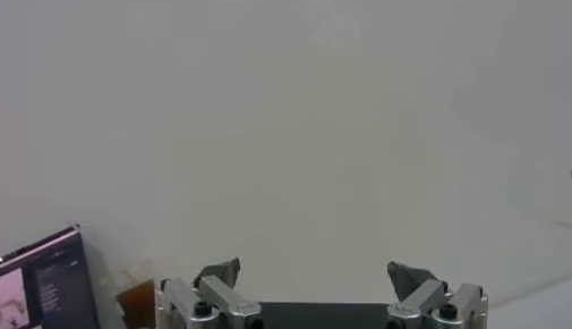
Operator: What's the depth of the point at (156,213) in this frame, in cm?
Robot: It's about 76.7 cm away.
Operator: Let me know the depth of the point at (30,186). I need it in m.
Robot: Depth: 0.824 m.
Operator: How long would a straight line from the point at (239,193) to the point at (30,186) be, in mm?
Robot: Somewhere around 474 mm.
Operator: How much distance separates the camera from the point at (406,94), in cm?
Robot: Close to 67.0 cm.
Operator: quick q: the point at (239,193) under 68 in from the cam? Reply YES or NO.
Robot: YES
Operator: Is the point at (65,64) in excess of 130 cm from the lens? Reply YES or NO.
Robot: NO
